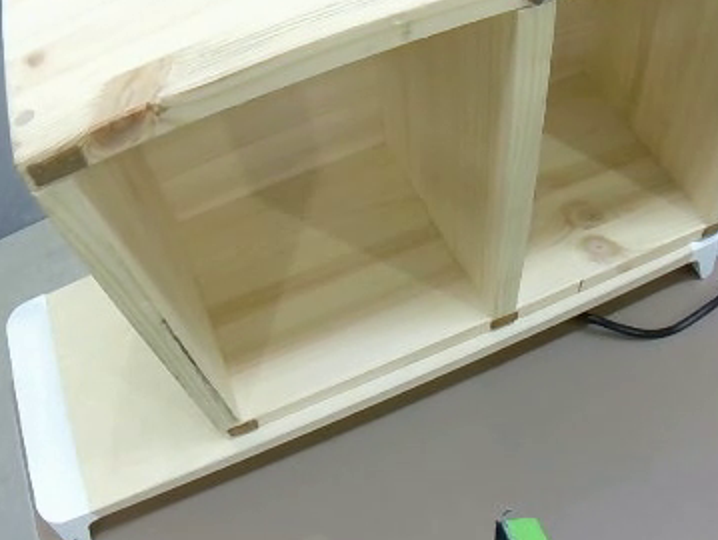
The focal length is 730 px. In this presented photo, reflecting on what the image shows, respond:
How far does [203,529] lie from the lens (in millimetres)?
488

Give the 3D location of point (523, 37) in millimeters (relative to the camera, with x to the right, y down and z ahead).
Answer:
(70, -100, 295)

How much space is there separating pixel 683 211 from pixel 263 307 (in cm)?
32.0

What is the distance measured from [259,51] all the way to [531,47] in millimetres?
121

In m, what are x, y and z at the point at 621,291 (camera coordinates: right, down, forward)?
(0.191, 0.013, 0.507)

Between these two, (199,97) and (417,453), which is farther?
(417,453)

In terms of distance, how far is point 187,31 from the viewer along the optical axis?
0.27 metres

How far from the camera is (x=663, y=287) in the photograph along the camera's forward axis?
552 millimetres

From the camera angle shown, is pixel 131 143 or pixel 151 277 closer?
pixel 131 143

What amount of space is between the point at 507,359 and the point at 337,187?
0.18 meters

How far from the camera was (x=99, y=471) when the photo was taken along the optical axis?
47.3 cm

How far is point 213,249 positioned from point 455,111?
22.2 cm

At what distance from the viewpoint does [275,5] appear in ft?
0.88

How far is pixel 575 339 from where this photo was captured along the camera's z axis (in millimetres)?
536

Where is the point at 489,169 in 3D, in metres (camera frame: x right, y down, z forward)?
(0.070, -0.055, 0.384)

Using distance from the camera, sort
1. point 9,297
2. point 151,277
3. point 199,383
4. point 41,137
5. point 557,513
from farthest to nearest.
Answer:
point 9,297 → point 557,513 → point 199,383 → point 151,277 → point 41,137

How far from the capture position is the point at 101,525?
1.631 feet

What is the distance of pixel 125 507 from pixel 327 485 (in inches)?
5.67

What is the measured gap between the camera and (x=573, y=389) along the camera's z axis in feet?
1.69

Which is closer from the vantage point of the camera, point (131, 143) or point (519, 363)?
point (131, 143)

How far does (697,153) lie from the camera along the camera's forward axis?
0.48 metres

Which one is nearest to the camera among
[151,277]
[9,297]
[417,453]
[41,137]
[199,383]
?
[41,137]

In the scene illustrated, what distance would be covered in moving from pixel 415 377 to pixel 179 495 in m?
0.20
